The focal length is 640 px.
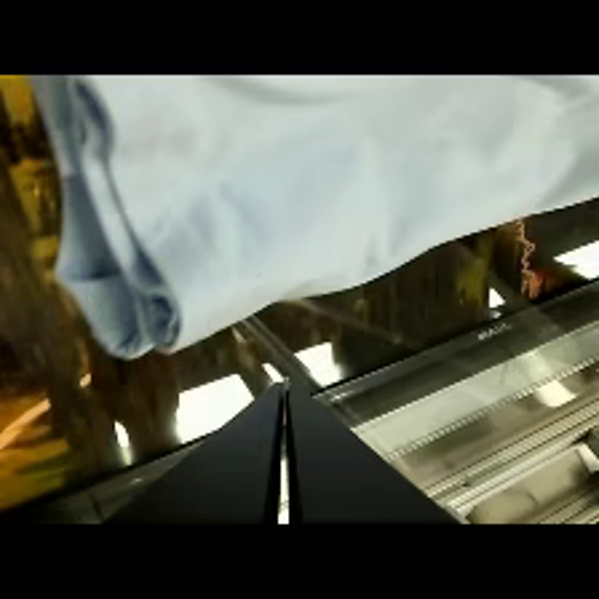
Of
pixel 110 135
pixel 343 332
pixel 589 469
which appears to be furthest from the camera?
pixel 589 469

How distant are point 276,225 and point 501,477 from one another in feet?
1.00

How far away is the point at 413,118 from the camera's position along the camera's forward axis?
330 millimetres

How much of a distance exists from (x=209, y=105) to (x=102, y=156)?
0.05m

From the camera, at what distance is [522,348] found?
0.46 metres

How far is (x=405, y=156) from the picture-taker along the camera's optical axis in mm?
336

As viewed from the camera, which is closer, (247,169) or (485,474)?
(247,169)

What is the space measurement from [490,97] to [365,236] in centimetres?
10.7

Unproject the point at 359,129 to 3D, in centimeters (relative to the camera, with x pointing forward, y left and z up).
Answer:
(31.4, -3.9, 8.8)

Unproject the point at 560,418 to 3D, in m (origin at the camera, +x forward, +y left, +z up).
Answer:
(0.526, -0.230, -0.089)

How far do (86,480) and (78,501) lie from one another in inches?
0.50

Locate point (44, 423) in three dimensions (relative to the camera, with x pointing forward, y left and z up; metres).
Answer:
(0.297, 0.109, -0.053)

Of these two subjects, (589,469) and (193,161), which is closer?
(193,161)

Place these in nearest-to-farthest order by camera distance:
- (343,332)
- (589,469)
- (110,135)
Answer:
(110,135)
(343,332)
(589,469)

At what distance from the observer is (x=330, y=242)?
0.33 m

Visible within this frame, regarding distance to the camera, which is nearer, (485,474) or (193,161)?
(193,161)

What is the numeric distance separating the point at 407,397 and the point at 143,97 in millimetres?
259

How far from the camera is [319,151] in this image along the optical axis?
306mm

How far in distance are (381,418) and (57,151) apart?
0.26m

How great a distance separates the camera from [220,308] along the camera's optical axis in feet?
1.02

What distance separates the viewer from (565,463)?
552mm

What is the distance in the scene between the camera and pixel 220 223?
0.29 m

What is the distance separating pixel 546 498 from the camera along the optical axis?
568 millimetres
